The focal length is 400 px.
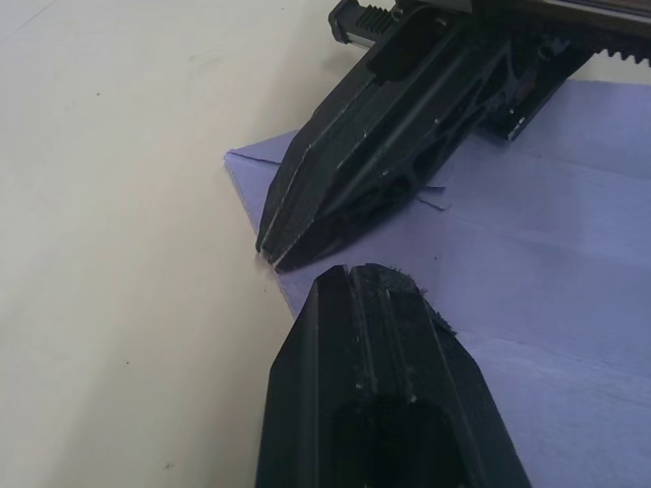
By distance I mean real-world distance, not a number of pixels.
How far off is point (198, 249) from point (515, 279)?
0.265 ft

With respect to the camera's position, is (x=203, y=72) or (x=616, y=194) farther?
(x=203, y=72)

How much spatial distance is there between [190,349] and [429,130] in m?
0.07

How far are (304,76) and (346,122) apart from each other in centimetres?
6.9

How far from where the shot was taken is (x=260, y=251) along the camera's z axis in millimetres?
97

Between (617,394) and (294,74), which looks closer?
(617,394)

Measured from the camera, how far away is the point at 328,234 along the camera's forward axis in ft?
0.31

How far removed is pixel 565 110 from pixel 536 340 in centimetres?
7.4

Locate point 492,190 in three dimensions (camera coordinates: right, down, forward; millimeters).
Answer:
(47, -15, 111)

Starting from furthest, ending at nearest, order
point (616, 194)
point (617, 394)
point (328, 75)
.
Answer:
point (328, 75) > point (616, 194) > point (617, 394)

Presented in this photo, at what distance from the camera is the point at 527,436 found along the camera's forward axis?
77 mm

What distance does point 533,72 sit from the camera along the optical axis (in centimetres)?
10.2

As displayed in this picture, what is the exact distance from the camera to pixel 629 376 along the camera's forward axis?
0.08 m

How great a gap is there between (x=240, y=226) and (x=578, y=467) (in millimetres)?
92

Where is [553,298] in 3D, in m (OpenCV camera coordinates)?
(0.053, 0.013, 0.092)

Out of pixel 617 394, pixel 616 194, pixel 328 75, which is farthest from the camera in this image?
pixel 328 75

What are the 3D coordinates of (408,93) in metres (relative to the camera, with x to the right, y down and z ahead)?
(0.018, -0.033, 0.086)

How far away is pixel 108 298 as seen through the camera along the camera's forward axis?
0.10 metres

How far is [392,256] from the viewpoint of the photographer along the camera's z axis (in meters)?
0.10

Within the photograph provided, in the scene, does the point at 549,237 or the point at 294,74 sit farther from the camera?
the point at 294,74

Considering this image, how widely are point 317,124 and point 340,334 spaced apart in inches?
2.02

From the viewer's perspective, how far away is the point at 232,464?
0.08 m

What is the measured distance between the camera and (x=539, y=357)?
0.09 meters
